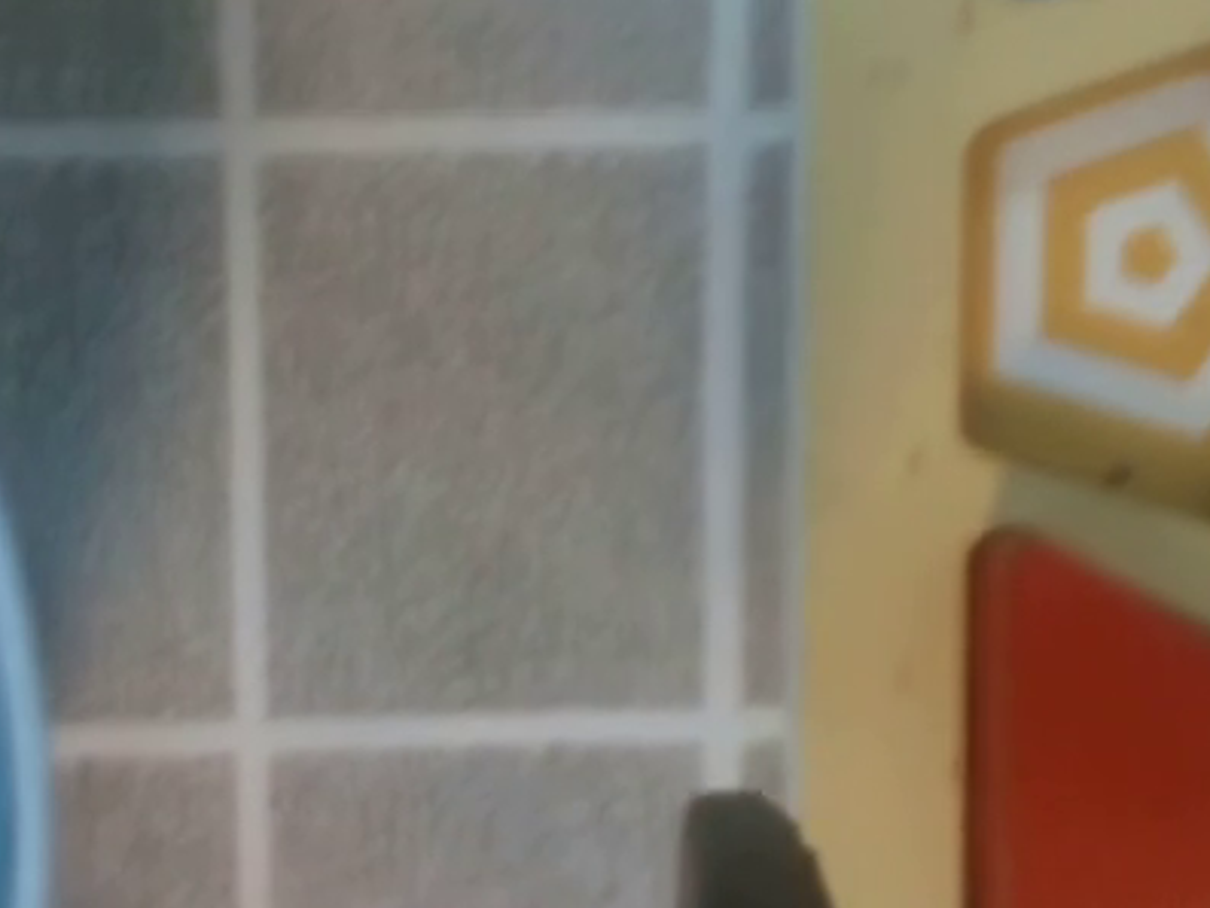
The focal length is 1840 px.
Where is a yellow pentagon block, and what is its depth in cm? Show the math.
Position in the image: (1187, 278)
Edge pixels: (1188, 53), (1188, 510)
Size in pixels = 510 - 53 = 457 px
Real size: about 3.7 cm
Depth = focal length * real size / size in pixels = 1840 * 3.7 / 457 = 14.9 cm
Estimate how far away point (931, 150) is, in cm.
14.9
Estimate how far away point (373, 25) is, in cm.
14.9
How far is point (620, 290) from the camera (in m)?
0.151
